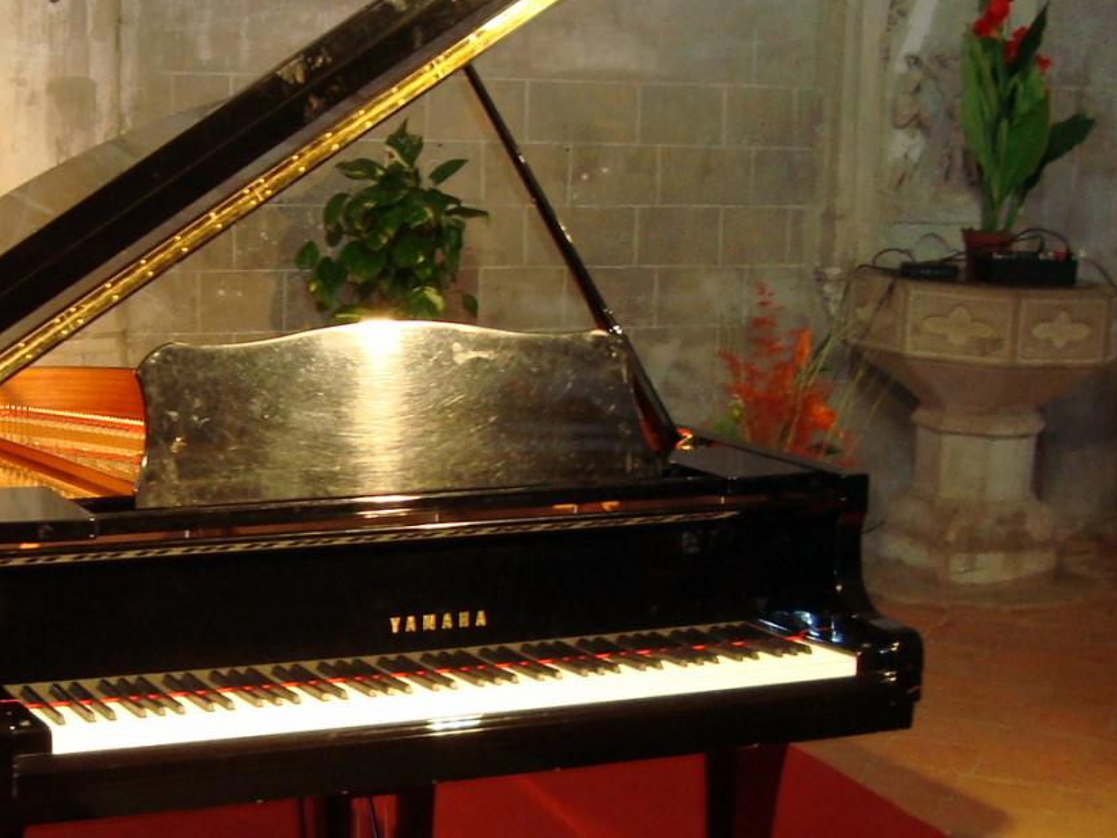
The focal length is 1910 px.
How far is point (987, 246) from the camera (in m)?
6.027
